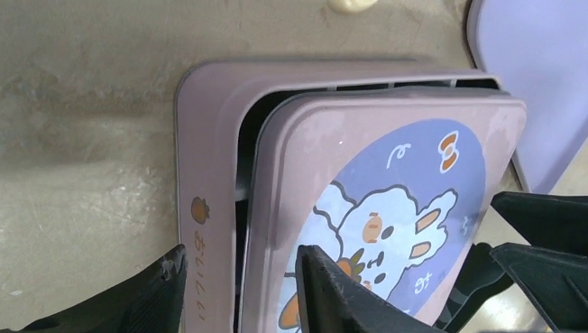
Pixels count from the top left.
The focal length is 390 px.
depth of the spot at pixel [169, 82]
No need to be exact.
The spot at pixel [169, 82] is at a depth of 17 cm.
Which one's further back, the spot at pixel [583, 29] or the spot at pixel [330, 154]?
Of the spot at pixel [583, 29] and the spot at pixel [330, 154], the one sitting further away is the spot at pixel [583, 29].
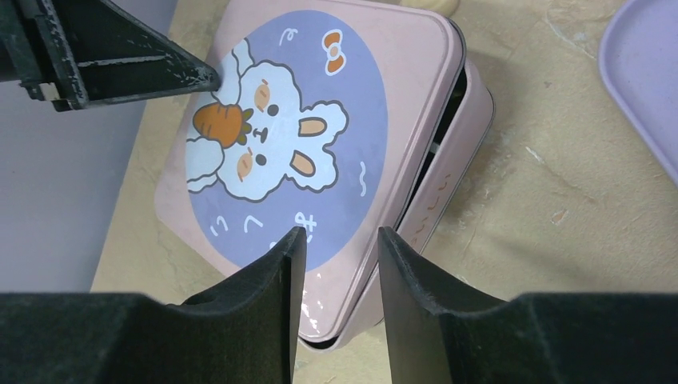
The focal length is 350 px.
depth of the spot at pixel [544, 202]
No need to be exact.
The spot at pixel [544, 202] is at a depth of 19 cm.
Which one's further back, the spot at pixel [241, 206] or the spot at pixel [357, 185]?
Of the spot at pixel [241, 206] and the spot at pixel [357, 185], the one sitting further away is the spot at pixel [241, 206].
